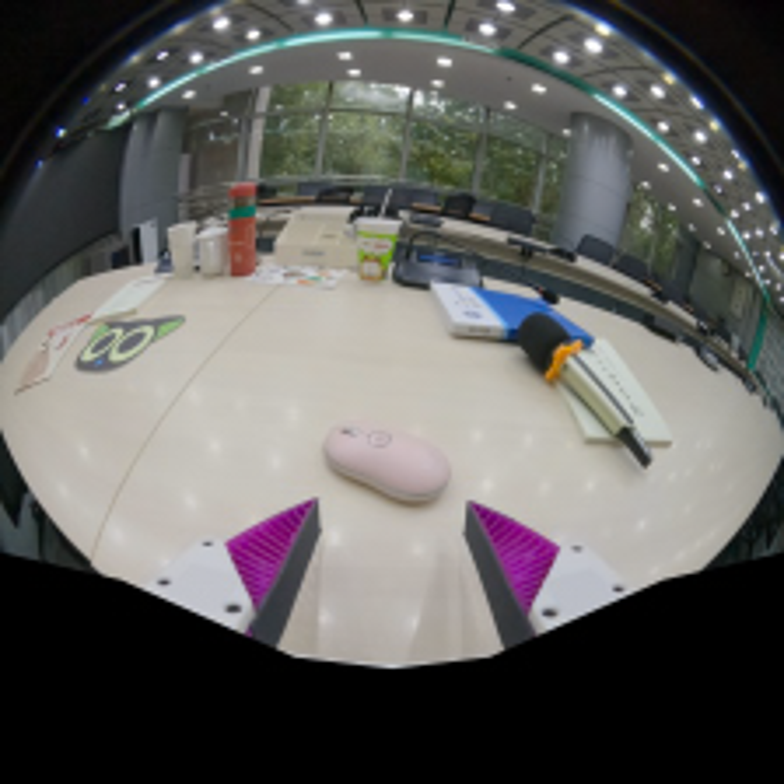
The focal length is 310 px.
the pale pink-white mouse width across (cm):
5.1
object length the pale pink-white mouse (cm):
10.4
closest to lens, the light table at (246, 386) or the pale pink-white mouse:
pale pink-white mouse
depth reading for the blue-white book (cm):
49.7
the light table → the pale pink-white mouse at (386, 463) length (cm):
18.9
